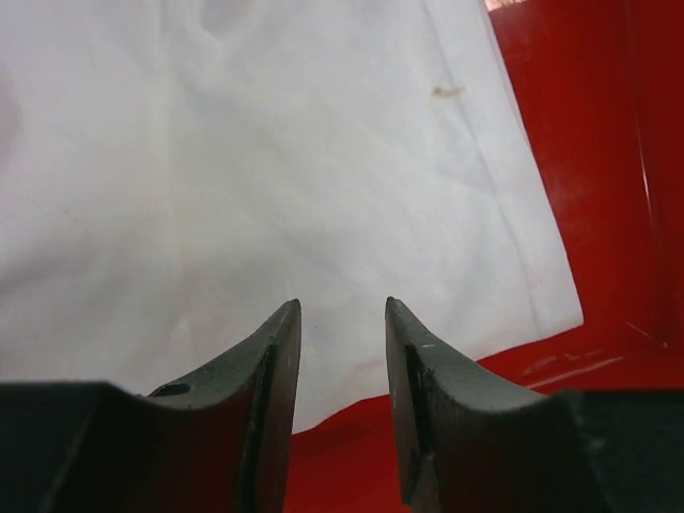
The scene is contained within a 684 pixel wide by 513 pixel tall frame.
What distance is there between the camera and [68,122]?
171 millimetres

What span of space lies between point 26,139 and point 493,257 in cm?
21.1

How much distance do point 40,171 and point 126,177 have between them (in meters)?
0.038

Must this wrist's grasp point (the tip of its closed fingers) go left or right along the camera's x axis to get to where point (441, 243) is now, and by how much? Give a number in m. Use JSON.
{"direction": "right", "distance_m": 0.045}

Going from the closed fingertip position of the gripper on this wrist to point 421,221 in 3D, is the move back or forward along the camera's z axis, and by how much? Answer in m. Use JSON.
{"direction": "forward", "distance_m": 0.043}

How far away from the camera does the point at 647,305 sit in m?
0.208

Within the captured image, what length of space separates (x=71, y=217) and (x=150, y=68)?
75 millimetres

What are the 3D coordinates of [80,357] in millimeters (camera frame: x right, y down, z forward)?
(-131, 48, 203)

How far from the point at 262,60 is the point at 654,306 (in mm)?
219

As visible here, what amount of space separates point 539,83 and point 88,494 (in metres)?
0.205

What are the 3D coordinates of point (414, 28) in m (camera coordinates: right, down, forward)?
(0.027, -0.095, 0.172)

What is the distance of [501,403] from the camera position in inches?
2.53

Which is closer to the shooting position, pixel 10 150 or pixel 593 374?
pixel 10 150

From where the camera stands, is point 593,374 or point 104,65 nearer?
point 104,65

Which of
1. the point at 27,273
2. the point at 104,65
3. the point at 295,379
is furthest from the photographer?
the point at 27,273

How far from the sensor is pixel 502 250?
0.642ft

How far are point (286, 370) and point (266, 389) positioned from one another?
0.026 meters

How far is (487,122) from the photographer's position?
0.182 meters

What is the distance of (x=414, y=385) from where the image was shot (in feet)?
0.301

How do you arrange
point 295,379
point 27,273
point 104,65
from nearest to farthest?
point 295,379, point 104,65, point 27,273

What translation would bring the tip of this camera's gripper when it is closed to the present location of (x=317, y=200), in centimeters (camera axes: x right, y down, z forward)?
(-1.2, -4.5, 4.1)

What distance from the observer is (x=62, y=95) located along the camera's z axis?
16.6 cm

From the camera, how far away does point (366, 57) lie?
0.574 ft

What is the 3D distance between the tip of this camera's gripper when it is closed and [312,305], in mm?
52

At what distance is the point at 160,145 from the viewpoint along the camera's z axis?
0.583 feet

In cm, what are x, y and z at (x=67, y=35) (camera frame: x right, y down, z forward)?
(-10.8, -8.6, 16.0)

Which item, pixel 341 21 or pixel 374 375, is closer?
pixel 341 21
